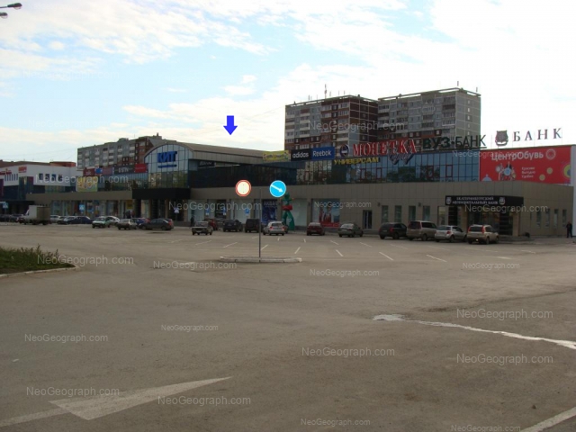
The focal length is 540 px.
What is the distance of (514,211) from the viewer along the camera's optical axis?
52562 mm

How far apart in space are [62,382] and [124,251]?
22884 mm

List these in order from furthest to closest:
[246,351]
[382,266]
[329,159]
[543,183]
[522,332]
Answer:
[329,159] → [543,183] → [382,266] → [522,332] → [246,351]

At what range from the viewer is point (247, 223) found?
63844 millimetres

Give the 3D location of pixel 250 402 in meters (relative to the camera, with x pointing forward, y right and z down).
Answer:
(5.74, -0.40, 1.99)

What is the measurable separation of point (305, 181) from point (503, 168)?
2478cm

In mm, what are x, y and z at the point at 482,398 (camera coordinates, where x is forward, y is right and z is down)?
(6059, 2189, 2047)

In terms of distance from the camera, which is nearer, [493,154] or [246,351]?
[246,351]

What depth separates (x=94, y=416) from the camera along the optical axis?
5371mm

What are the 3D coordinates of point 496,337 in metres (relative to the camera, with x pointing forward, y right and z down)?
(9.09, 3.51, 2.05)

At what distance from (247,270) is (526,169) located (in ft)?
171

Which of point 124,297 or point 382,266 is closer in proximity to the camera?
point 124,297

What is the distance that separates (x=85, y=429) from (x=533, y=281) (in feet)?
53.3

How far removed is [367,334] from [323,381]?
2922 mm

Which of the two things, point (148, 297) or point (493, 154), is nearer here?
point (148, 297)

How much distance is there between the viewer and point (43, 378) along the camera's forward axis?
6.62m

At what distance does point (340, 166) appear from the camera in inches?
2709

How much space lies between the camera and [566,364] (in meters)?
7.46

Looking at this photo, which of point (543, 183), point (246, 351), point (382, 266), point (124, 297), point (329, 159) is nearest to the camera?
point (246, 351)

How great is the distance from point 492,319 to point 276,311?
4371mm

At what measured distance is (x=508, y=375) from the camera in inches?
272

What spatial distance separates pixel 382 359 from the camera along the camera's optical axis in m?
7.56

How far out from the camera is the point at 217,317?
10789mm
